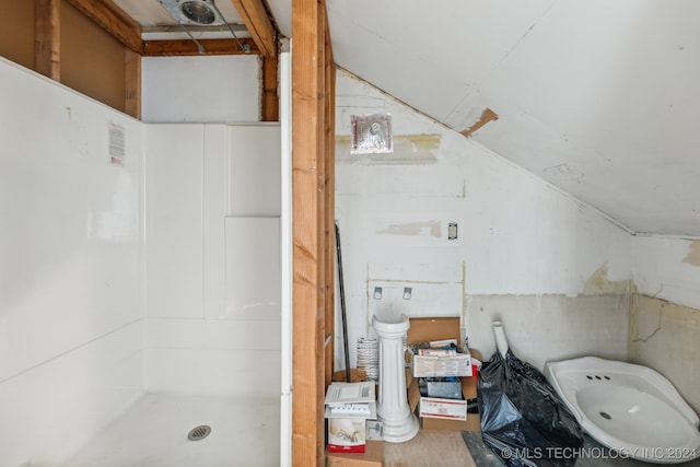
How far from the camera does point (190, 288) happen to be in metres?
2.06

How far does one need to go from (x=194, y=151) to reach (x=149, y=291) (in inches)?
37.3

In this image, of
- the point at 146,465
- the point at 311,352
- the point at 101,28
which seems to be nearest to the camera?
the point at 311,352

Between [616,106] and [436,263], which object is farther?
[436,263]

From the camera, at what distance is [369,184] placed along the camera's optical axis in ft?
7.00

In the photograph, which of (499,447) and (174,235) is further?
(174,235)

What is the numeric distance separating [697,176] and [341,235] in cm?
170

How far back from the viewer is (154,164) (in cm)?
206

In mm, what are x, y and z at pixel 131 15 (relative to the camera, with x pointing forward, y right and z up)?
(2014, -1373, 1369)

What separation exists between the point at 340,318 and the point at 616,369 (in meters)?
1.76

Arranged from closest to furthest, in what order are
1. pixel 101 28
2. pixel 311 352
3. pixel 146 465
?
pixel 311 352
pixel 146 465
pixel 101 28

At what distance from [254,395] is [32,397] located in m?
1.07

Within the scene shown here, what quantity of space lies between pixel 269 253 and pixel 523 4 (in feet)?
5.61

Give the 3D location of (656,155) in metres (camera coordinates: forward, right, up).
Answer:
(1.29, 1.24, 0.31)

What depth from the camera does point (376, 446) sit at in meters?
1.66

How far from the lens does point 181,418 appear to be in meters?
1.84

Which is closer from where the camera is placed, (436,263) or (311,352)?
(311,352)

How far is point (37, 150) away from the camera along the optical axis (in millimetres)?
1396

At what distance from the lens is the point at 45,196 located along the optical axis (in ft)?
4.70

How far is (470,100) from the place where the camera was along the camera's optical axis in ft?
5.52

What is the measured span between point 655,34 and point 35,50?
7.99ft

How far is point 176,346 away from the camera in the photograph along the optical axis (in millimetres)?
2057

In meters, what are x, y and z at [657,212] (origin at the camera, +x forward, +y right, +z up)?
(1.70, 1.64, 0.11)
